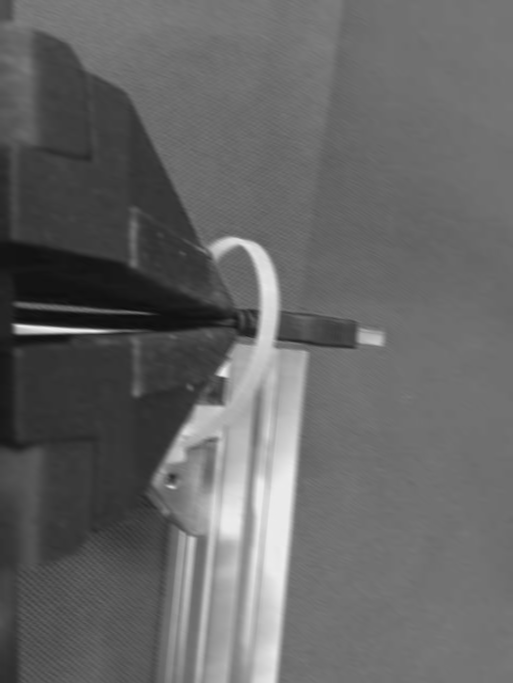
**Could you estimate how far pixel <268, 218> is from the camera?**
244 millimeters.

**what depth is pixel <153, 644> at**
225 millimeters.

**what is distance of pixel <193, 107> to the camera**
228 millimeters.

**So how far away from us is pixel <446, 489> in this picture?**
293 millimeters.

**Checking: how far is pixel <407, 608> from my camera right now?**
284 millimeters.

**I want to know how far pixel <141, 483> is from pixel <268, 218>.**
168 millimeters.

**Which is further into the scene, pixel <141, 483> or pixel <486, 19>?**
Pixel <486, 19>.

